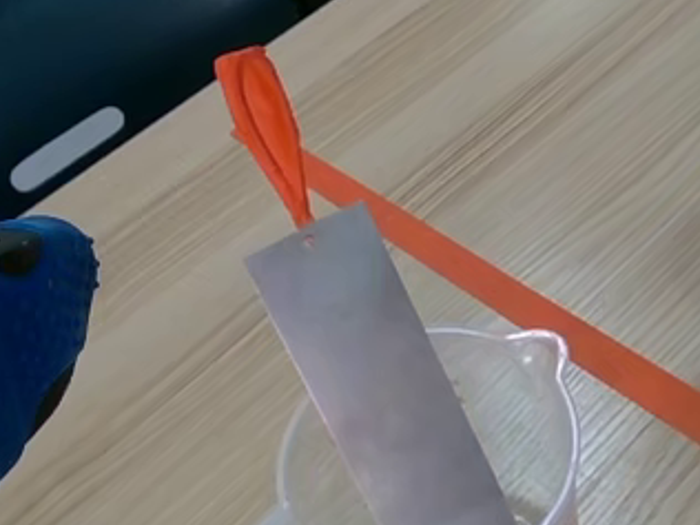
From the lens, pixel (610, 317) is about 381 millimeters away.
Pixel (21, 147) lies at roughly 709 millimeters from the camera.
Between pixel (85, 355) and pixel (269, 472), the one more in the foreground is pixel (269, 472).
